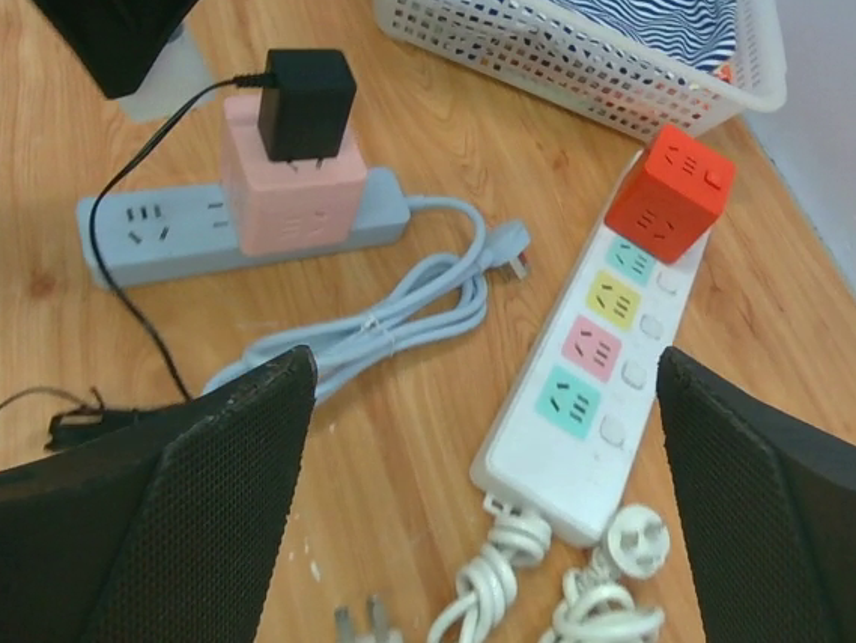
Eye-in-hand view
<question>Is the white basket at 646,94 closer to the image's right edge than to its left edge?</question>
<answer>yes</answer>
<question>Hand placement for shoving the black adapter toward the gripper: left or right side of it, from the camera's view?</question>
<answer>left</answer>
<question>If the wrist turned the camera toward the white basket at 646,94, would it be turning right or left?</question>
<answer>right</answer>
<question>After mirroring the image top-to-bottom, which would appear higher, the pink socket block at 593,348 or the black adapter?</question>
<answer>the pink socket block</answer>
<question>If this image had been mistakenly mirrored left-to-right, on which side of the pink socket block at 593,348 would the black adapter appear, left or right?</question>
<answer>right</answer>
<question>In the camera image, if the gripper moves a little to the right, is it moving toward or away from the pink socket block at 593,348?</question>
<answer>toward</answer>
